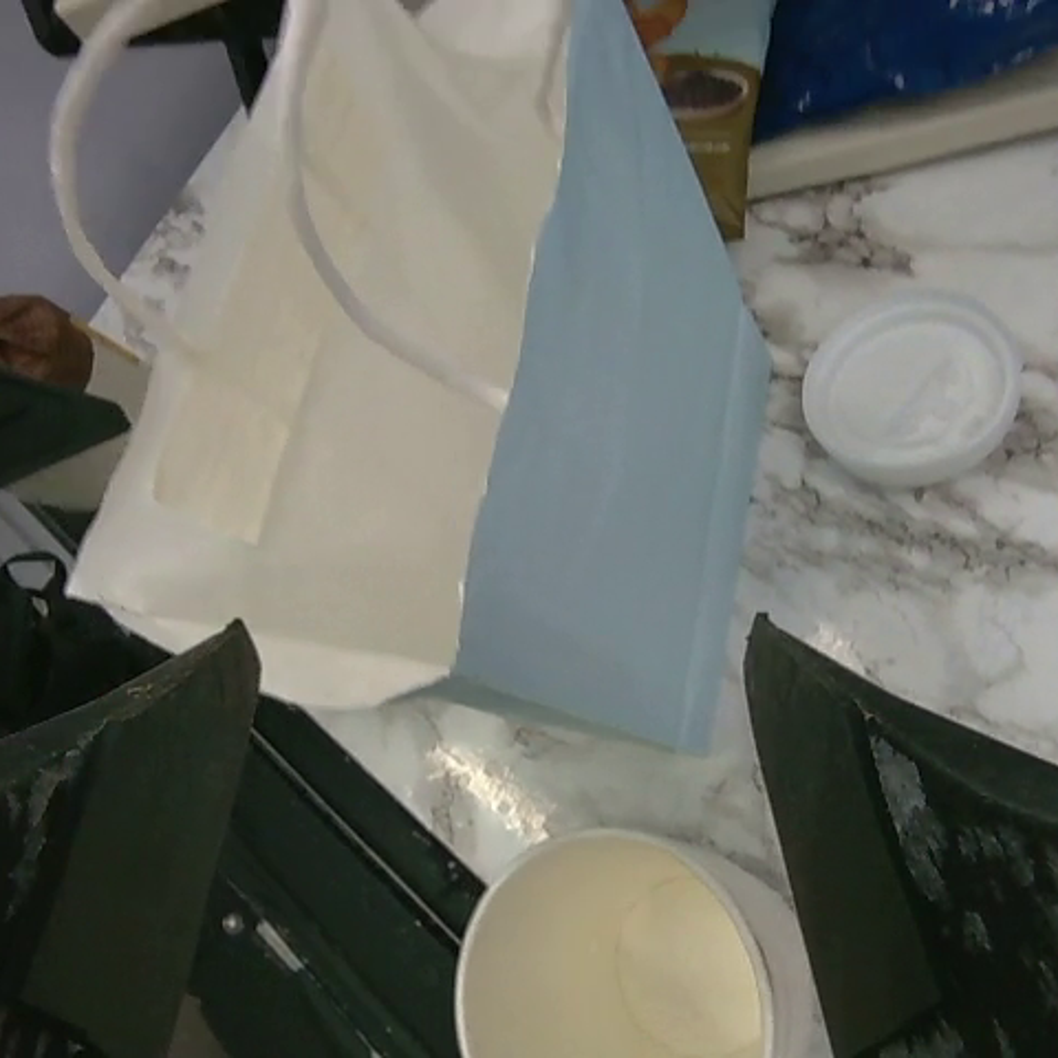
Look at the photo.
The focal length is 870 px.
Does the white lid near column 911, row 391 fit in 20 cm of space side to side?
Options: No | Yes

Yes

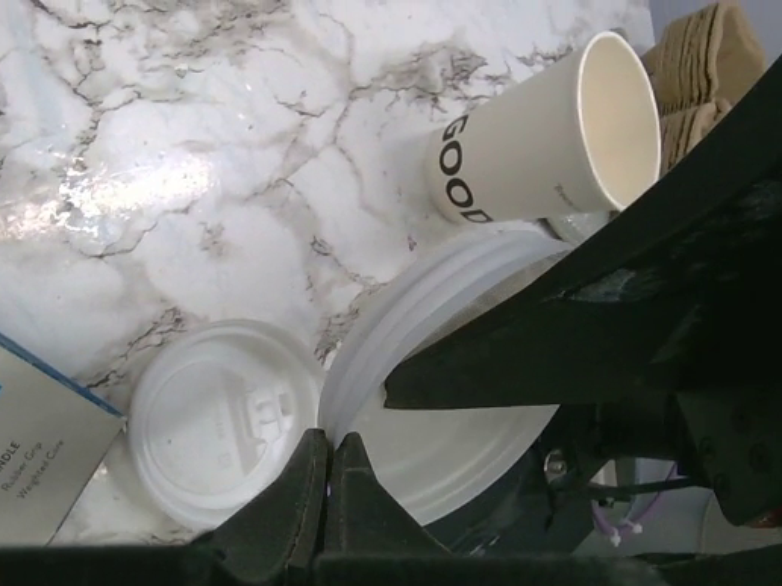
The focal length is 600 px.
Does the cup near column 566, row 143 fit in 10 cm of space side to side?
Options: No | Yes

Yes

